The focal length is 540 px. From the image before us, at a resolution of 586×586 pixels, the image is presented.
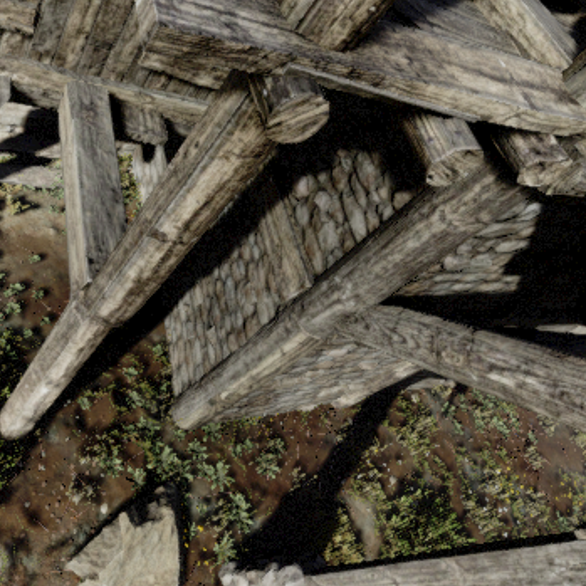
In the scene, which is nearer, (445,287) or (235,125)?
(235,125)

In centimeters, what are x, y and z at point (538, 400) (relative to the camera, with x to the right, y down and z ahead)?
(158, 66, 389)

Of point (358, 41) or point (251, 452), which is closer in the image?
point (358, 41)

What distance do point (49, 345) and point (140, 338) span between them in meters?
3.30

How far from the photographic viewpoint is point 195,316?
7522mm

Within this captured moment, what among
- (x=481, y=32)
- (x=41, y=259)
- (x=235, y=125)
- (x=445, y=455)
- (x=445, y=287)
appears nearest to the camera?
(x=235, y=125)

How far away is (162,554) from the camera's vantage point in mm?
6802

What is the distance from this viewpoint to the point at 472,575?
188 inches

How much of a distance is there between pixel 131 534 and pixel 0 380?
102 inches

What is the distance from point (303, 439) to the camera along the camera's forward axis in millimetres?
8633

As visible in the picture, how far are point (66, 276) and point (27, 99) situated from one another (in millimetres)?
3646

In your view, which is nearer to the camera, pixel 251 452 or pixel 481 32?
pixel 481 32

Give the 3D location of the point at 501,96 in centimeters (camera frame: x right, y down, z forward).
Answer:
(112, -107, 290)

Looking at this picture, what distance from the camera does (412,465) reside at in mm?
9371

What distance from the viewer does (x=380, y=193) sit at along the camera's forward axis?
483 centimetres

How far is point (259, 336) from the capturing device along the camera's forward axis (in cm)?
617

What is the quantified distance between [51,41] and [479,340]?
4482 mm

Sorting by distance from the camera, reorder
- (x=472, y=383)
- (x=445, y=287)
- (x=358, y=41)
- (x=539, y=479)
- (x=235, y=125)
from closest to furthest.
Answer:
(x=358, y=41), (x=235, y=125), (x=472, y=383), (x=445, y=287), (x=539, y=479)

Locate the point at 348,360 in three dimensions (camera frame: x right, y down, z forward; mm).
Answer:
(658, 785, 7093)

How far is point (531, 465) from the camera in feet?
35.1

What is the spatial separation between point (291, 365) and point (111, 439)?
2.85 meters

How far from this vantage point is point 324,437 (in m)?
8.82

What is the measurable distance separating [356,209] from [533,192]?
1574 mm
